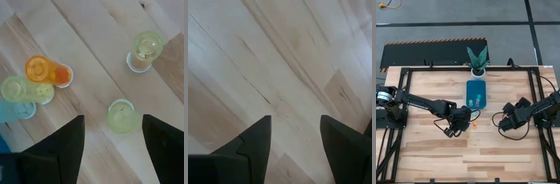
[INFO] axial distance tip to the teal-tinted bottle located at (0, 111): 0.033 meters
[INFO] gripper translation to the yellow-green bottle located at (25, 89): 0.073 meters to the left; 0.011 meters up; 0.034 meters forward
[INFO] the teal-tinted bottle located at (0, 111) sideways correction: 0.097 meters to the left
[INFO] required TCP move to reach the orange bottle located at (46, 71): 0.054 meters to the left; 0.027 meters up; 0.035 meters forward
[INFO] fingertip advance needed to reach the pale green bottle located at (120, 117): 0.018 meters
